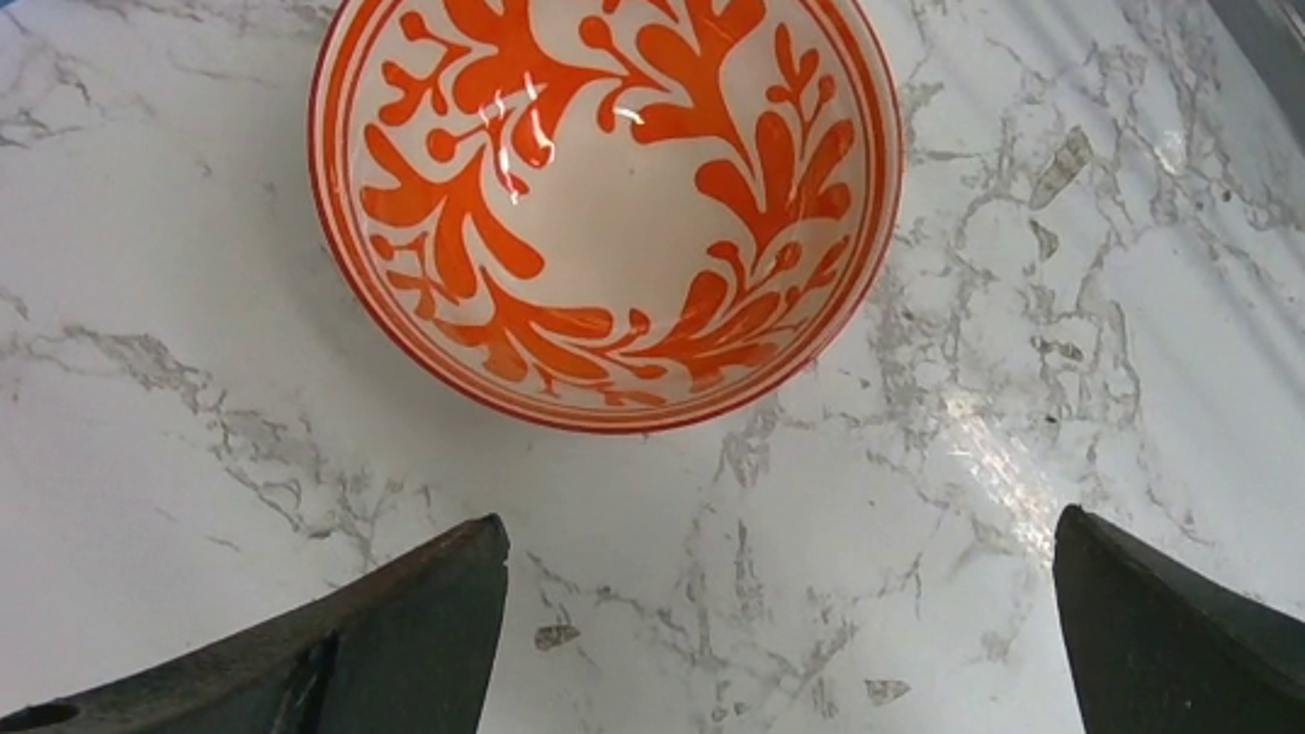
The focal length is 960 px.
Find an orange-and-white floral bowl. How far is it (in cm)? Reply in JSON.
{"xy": [606, 110], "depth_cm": 22.9}
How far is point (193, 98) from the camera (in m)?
0.231
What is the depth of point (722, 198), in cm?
23.1
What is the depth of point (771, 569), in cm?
24.4
